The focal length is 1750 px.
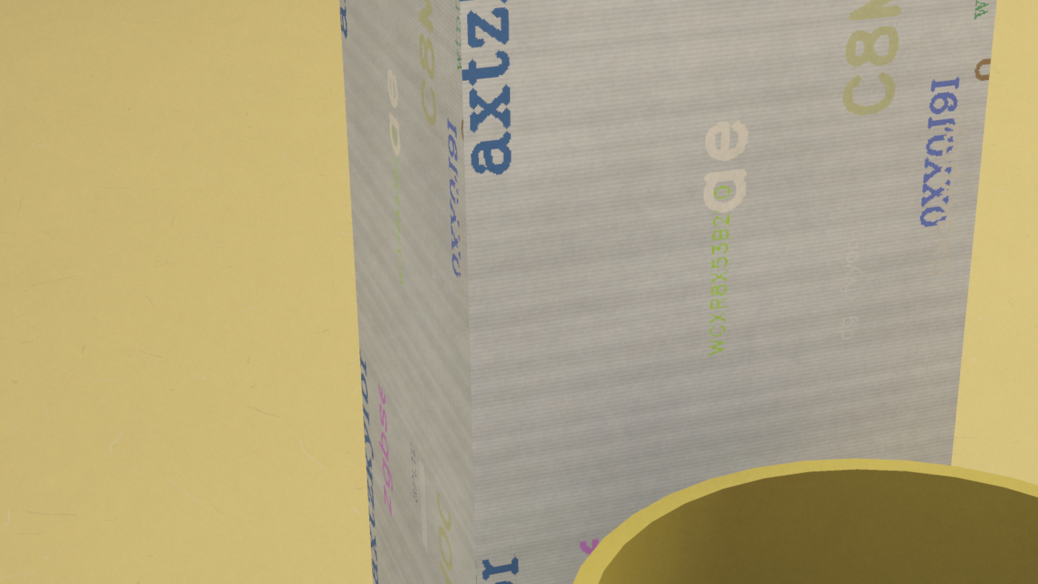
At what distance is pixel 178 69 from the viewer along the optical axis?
0.778 meters

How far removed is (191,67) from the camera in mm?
781

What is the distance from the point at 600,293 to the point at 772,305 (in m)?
0.027

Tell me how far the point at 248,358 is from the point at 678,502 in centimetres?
29.7

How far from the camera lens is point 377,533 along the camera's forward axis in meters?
0.325

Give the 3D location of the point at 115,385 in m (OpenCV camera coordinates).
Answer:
(-0.114, 0.027, 0.495)

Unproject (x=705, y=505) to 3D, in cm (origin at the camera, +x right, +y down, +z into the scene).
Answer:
(2.5, 2.8, 23.2)

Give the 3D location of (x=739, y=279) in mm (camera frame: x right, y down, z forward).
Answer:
(31, -2, 247)

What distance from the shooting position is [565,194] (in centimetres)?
23.3

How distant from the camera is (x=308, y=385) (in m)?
0.493

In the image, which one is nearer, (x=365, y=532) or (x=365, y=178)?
(x=365, y=178)

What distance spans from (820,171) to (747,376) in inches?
1.25

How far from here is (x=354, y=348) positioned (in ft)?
1.687

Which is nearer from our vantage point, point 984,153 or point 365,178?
point 365,178

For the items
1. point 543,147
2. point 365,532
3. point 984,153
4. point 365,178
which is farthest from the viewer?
point 984,153

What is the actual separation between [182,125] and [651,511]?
511 mm

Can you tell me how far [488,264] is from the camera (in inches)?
9.20

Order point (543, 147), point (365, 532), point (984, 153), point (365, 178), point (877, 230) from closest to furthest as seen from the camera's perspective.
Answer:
point (543, 147)
point (877, 230)
point (365, 178)
point (365, 532)
point (984, 153)

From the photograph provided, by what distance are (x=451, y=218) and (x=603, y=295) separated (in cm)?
2.4

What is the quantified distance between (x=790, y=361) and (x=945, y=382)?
27 millimetres

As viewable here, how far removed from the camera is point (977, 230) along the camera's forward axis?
1.940ft

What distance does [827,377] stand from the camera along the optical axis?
0.258 m

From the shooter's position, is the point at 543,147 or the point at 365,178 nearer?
the point at 543,147
